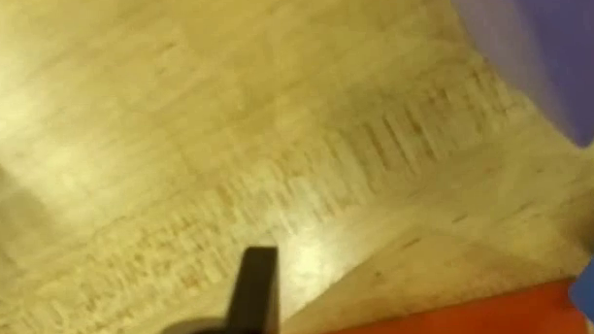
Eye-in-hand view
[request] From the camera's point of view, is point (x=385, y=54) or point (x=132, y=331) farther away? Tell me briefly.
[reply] Seen from the camera, of point (x=132, y=331) and point (x=385, y=54) the further one is point (x=132, y=331).
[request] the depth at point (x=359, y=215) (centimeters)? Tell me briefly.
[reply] Seen from the camera, point (x=359, y=215) lies at a depth of 20.2 centimetres.
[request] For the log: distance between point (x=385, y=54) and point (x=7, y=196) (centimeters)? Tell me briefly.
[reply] Point (x=385, y=54) and point (x=7, y=196) sit about 10.9 centimetres from each other.
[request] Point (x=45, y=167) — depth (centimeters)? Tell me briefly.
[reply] From the viewpoint of this photo, point (x=45, y=167) is 19.6 centimetres away.
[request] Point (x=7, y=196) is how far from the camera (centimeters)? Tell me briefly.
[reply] From the viewpoint of this photo, point (x=7, y=196) is 19.9 centimetres away.
